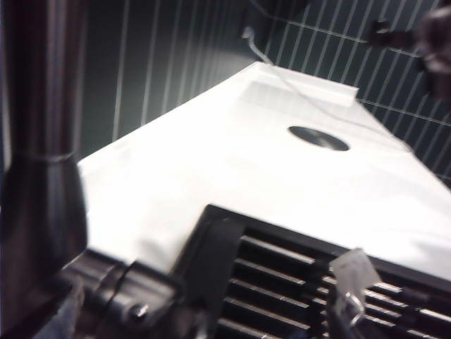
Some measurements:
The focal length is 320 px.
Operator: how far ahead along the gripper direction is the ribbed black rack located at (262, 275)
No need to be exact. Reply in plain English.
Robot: About 209 mm along the axis.
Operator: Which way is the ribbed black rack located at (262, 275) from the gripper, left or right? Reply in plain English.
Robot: Easy: right.
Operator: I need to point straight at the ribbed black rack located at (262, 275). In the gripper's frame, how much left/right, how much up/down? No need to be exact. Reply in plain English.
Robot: Move 44 mm right and 215 mm down.
